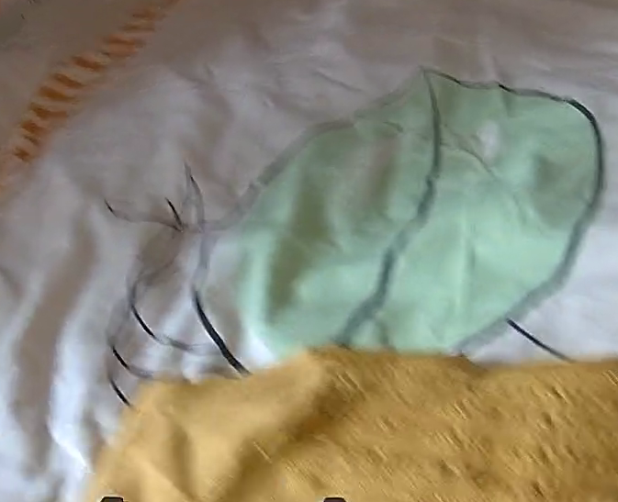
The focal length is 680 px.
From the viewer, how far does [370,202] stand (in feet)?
1.295

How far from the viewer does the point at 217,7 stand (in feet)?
2.598

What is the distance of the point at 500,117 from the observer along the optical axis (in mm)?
407

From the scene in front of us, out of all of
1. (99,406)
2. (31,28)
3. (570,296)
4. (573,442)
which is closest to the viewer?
(573,442)

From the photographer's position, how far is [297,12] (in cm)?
68.9

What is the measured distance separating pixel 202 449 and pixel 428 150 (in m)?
0.244

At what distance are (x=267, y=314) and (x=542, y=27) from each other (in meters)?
0.315

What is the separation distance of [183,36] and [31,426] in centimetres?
53.4

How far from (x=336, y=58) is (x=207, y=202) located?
7.40 inches

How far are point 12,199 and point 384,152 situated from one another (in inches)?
13.22

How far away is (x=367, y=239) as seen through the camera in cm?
36.8

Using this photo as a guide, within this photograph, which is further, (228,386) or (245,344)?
(245,344)

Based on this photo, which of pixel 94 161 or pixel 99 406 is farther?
pixel 94 161

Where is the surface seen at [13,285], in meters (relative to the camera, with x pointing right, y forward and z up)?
(-0.209, 0.456, -0.021)

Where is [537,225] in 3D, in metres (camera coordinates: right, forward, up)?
(0.109, 0.315, 0.015)

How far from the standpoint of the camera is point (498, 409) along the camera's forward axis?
0.213 meters

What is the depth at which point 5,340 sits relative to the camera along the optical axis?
1.288ft

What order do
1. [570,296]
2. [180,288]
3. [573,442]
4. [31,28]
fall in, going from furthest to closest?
[31,28] → [180,288] → [570,296] → [573,442]

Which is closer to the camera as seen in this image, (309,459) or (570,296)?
(309,459)

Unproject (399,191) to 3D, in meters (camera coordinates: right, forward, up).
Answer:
(0.052, 0.392, 0.035)

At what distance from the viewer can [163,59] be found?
0.701 m

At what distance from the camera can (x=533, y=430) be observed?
199mm

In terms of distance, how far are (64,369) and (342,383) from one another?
18.0 cm
